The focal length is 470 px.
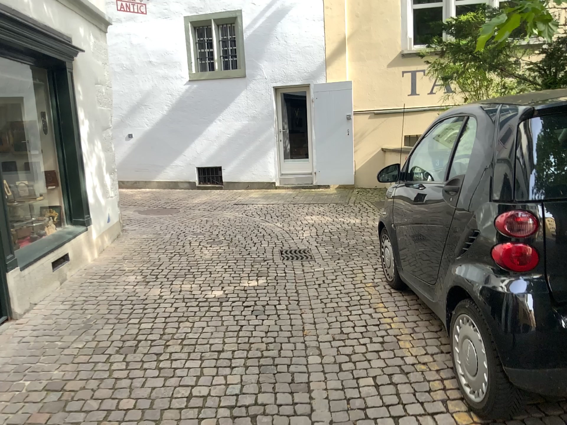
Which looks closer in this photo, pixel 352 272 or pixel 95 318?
pixel 95 318

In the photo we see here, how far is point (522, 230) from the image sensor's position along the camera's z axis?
78.5 inches

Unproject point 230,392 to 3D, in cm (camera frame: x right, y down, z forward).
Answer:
(-27, 101, 266)

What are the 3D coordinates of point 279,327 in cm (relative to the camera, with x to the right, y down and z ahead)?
(0, 86, 351)

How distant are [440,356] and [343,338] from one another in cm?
66

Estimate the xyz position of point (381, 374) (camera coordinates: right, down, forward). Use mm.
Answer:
(603, 952, 2773)

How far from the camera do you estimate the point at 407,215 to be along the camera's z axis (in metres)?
3.28

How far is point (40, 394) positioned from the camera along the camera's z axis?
2631 mm

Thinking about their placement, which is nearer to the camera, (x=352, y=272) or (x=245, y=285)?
(x=245, y=285)

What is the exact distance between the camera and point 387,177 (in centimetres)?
357

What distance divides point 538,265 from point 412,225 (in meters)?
1.30

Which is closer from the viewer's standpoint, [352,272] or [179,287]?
[179,287]

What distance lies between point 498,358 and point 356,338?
4.44 feet

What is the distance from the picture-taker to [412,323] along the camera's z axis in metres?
3.46

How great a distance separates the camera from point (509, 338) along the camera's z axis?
1.98 metres

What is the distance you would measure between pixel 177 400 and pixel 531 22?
3224 mm

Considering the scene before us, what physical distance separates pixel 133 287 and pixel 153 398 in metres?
2.04

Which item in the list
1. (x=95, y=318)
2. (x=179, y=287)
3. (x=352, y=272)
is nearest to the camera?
(x=95, y=318)

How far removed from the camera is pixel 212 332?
11.3ft

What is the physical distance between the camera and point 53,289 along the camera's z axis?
4.29 m

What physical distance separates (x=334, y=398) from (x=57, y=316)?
2368 millimetres

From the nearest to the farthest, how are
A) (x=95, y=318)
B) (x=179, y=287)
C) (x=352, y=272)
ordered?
(x=95, y=318) → (x=179, y=287) → (x=352, y=272)

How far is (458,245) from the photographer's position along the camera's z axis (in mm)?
2627
